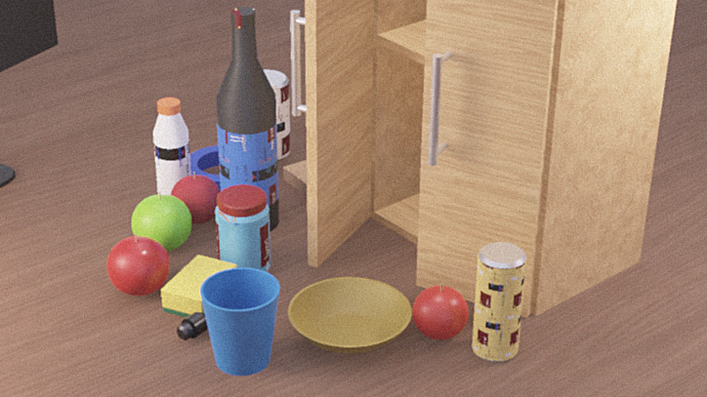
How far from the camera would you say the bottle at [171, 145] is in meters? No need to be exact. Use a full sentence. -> Judging by eye, the bottle at [171, 145] is 1.7 m from the camera.
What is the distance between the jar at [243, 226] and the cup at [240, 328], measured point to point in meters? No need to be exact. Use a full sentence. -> The jar at [243, 226] and the cup at [240, 328] are 0.2 m apart.
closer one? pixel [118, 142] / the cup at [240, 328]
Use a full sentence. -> Between the cup at [240, 328] and pixel [118, 142], the nearer to the camera turns out to be the cup at [240, 328].
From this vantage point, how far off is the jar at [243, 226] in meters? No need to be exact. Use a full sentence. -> From where the picture was taken, the jar at [243, 226] is about 1.6 m away.
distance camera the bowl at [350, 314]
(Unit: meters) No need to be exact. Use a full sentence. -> Along the camera's viewing axis, the bowl at [350, 314] is 1.5 m out.
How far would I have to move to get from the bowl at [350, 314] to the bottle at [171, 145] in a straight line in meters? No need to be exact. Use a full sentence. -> The distance from the bowl at [350, 314] to the bottle at [171, 145] is 0.4 m.
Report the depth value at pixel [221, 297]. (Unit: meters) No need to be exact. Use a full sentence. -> The z-distance from the camera to pixel [221, 297] is 1.5 m.
